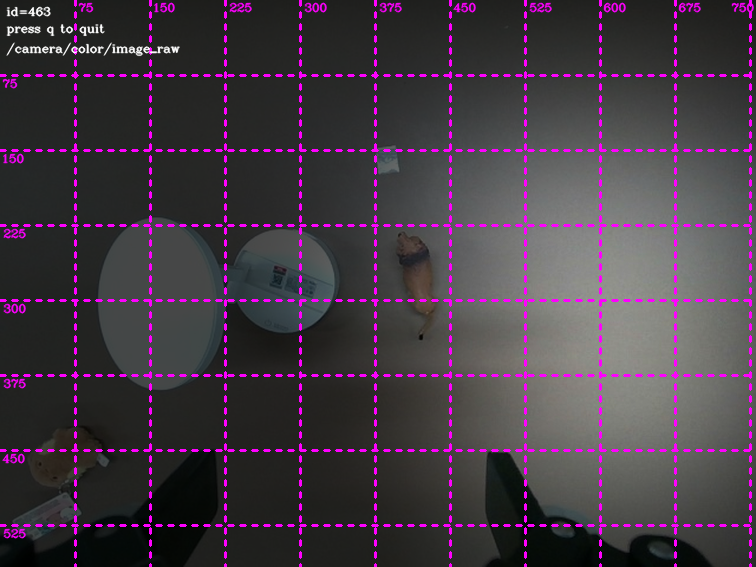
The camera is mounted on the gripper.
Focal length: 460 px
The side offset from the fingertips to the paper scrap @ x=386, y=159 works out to 1.6 centimetres to the right.
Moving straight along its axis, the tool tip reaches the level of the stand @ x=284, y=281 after 36.1 centimetres.
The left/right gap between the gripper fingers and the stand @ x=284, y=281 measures 10.0 centimetres to the left.
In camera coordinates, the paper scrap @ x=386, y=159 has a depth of 52.3 centimetres.
